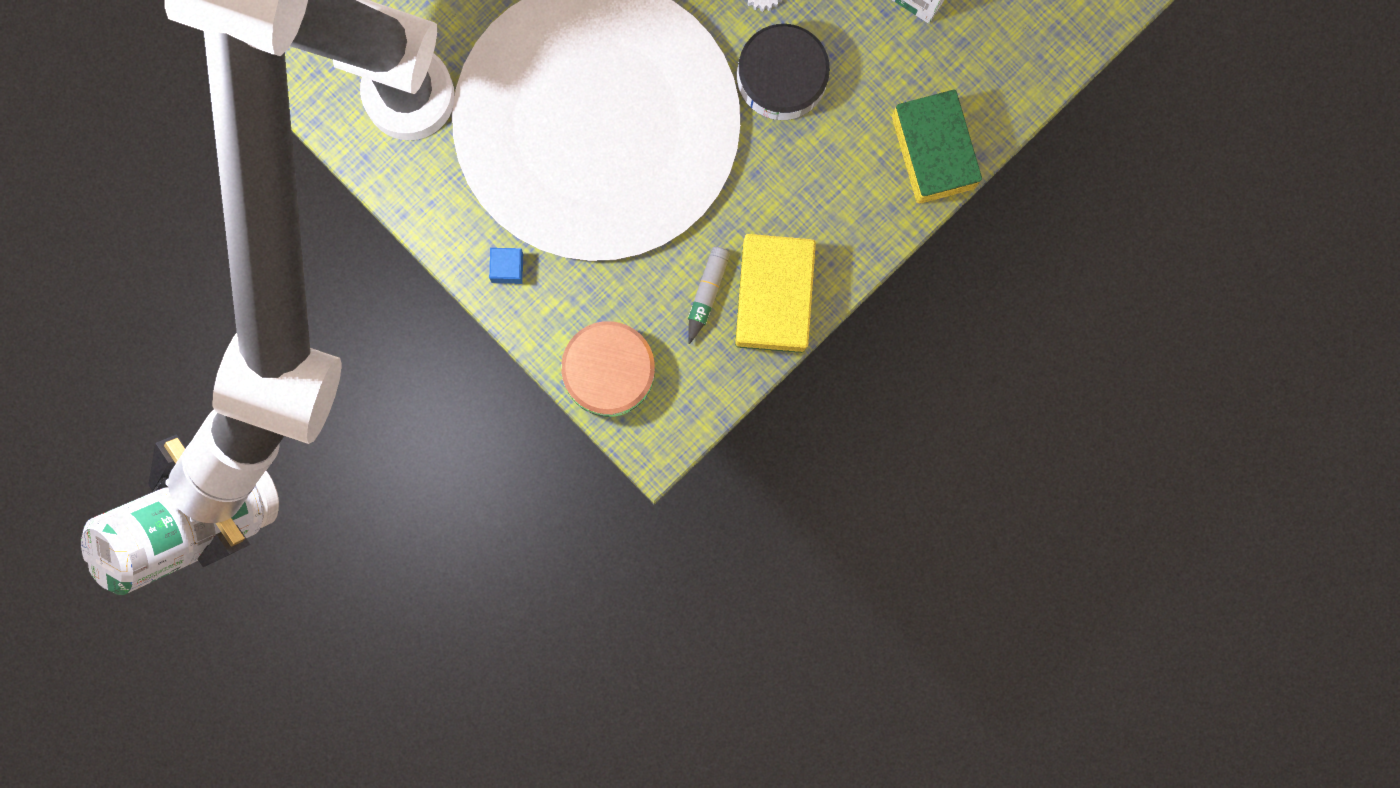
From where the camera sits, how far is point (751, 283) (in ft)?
5.59

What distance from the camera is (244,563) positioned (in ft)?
7.61

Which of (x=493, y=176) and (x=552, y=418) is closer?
(x=493, y=176)

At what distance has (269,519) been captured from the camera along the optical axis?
1494mm

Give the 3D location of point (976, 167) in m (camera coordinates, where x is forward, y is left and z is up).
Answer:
(1.723, -0.255, 0.209)

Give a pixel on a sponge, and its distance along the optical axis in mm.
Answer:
[775, 293], 1704 mm

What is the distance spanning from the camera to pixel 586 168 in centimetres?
174.7

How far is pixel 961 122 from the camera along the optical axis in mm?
1727

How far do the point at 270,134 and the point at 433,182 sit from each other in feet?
1.82

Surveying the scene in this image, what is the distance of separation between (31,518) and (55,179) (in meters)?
0.43

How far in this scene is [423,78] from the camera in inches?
63.54

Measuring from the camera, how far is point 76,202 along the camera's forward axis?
2.36m

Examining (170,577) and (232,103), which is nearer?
(232,103)

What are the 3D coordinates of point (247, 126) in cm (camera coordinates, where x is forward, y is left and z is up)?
(118.6, 28.7, 16.9)

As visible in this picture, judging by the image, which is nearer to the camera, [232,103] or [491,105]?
[232,103]

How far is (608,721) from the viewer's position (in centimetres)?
231.0

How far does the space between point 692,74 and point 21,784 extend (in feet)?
4.09

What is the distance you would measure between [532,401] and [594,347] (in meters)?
0.67
